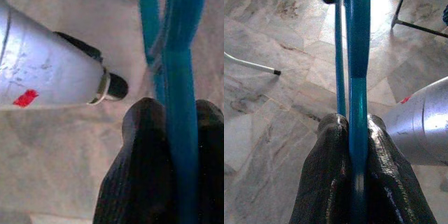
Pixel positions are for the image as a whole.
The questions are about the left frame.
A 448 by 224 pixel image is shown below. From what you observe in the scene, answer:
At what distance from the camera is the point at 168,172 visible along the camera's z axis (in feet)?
0.209

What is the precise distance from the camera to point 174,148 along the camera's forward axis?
66 mm

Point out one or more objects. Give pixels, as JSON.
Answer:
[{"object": "hanger", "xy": [183, 69]}]

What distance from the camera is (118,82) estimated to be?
0.683 meters

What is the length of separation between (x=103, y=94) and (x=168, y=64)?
1.101 ft

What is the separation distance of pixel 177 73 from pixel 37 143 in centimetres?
70.6

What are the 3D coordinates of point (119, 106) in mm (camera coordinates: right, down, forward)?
(21, -14, 712)

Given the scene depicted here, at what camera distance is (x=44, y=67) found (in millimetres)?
204

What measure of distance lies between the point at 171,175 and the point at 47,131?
0.692 meters

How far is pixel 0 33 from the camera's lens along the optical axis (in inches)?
6.58

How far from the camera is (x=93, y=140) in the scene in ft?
2.375

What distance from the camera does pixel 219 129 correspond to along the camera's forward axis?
0.225 ft

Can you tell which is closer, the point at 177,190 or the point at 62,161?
the point at 177,190

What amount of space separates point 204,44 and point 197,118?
68.2 centimetres

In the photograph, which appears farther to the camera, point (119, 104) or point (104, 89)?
point (119, 104)

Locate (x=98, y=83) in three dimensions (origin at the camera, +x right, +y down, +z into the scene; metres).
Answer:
(-0.015, -0.033, 0.332)

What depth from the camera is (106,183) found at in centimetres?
6.5

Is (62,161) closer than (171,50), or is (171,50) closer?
(171,50)
